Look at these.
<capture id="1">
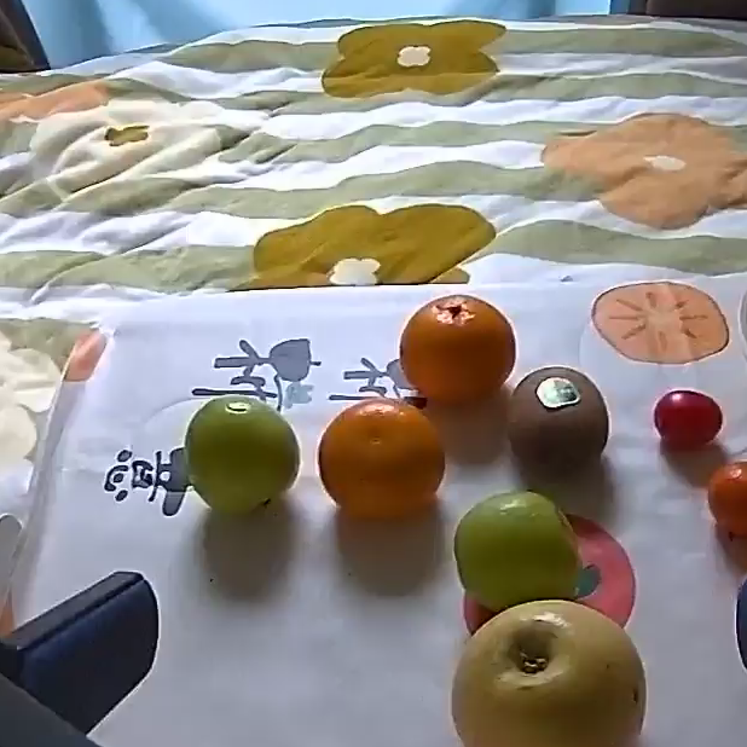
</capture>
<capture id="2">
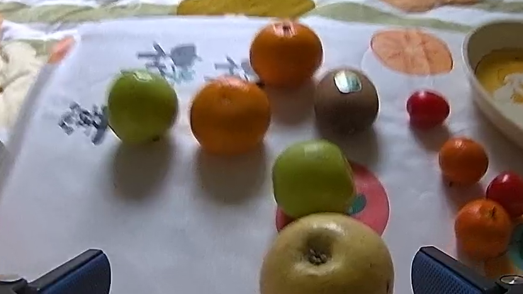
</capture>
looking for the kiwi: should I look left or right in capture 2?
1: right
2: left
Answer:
1: right
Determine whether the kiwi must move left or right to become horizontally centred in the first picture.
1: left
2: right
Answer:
1: left
